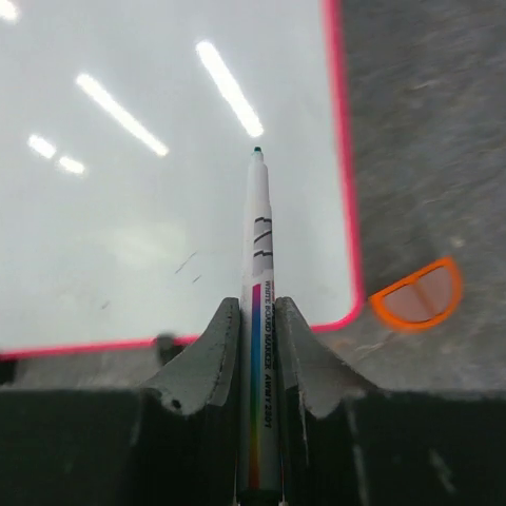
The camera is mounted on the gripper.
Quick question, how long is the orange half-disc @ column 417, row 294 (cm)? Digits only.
6.4
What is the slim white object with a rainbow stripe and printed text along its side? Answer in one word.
Marker
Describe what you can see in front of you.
My gripper is holding a white marker with a green tip, pointed over a whiteboard with a pinkish-red border. The board has a few short dark marks and bright light reflections on it. To the right, an orange half-circle object lies on a mottled grey surface.
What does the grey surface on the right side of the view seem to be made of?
It looks like concrete or a similar stone-like material.
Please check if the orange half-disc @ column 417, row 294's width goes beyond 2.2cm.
yes
